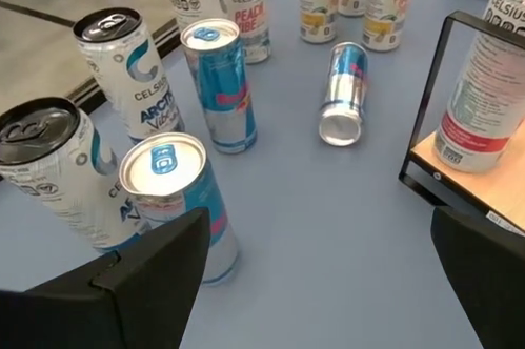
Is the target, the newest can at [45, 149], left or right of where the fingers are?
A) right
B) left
B) left
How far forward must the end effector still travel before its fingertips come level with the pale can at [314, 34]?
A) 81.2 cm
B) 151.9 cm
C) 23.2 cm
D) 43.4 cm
D) 43.4 cm
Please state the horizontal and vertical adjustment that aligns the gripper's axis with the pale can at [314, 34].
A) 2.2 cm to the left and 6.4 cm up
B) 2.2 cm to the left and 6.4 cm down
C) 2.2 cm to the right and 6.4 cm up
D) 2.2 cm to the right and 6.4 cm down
C) 2.2 cm to the right and 6.4 cm up
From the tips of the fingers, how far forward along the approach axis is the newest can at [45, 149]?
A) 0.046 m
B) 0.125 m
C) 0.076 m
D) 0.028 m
C) 0.076 m
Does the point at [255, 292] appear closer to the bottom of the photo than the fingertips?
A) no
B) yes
B) yes
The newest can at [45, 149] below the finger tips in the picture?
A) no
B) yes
A) no
